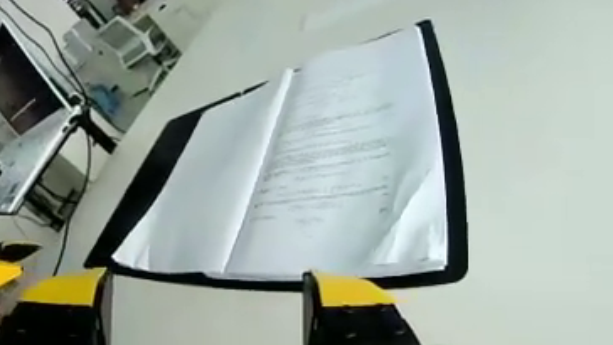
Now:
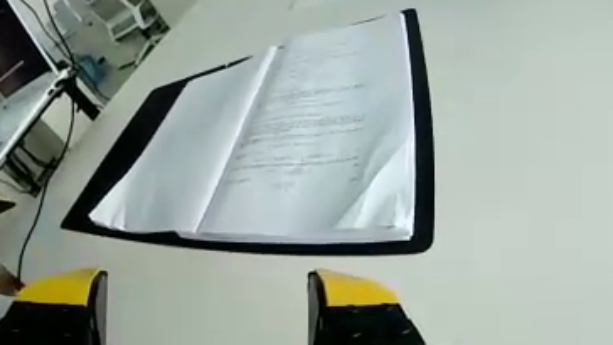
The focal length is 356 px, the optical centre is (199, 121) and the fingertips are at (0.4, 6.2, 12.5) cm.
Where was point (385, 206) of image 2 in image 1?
[418, 238]
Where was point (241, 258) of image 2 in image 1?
[269, 296]
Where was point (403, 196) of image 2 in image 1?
[436, 224]
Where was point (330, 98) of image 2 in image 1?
[353, 123]
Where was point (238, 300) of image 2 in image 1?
[264, 338]
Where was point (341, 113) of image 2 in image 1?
[364, 139]
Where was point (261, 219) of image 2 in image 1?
[291, 257]
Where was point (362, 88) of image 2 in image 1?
[385, 110]
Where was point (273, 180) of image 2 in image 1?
[300, 216]
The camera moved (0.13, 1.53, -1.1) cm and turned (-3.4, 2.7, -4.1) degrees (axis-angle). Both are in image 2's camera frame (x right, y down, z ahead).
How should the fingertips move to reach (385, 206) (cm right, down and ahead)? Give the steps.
In image 1: (418, 238)
Lens distortion: too large to triangulate
Depth by eye: about 21.1 cm
Right of the camera: about 12.4 cm
Down from the camera: about 5.7 cm
From the fingertips = (right, down, depth) - fingertips = (12.4, 5.7, 21.1) - (0.4, 6.2, 12.5) = (12.0, -0.5, 8.6) cm
Is that point where the fingertips would close? no
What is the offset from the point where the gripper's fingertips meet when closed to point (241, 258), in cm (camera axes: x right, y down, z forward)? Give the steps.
In image 1: (269, 296)
Lens distortion: too large to triangulate
Depth by eye: about 27.1 cm
Right of the camera: about 3.4 cm
Down from the camera: about 11.0 cm
From the fingertips = (right, down, depth) - fingertips = (3.4, 11.0, 27.1) - (0.4, 6.2, 12.5) = (3.0, 4.8, 14.6) cm
Is that point where the fingertips would close? no
